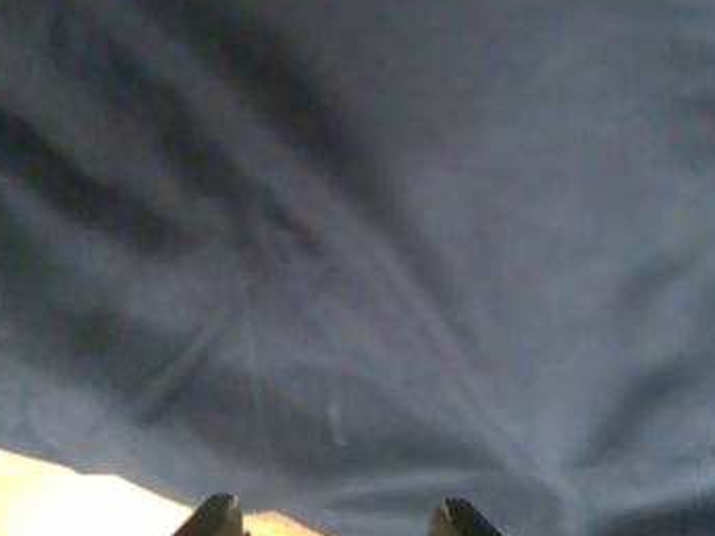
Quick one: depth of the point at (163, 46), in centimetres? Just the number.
22.3
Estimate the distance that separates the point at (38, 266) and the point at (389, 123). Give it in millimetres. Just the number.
145
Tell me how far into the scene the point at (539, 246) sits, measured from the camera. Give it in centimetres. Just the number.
19.2
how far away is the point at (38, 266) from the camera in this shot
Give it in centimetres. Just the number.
25.0
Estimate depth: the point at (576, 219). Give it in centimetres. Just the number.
18.8
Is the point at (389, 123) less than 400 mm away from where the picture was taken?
Yes.
